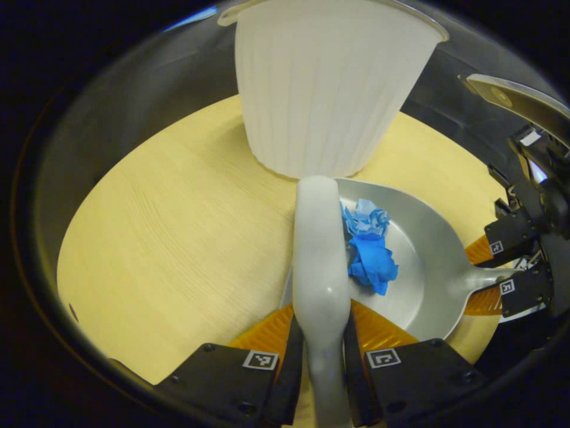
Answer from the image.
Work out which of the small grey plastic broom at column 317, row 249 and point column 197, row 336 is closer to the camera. It looks like the small grey plastic broom at column 317, row 249 is nearer.
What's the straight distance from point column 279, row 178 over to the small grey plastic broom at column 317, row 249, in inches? 6.2 in
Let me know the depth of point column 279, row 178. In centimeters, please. 24.8 cm, roughly.
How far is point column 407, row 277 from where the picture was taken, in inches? It's roughly 6.5 in from the lens.
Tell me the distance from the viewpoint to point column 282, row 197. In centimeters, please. That's 23.2 cm.
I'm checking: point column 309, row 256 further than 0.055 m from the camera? yes
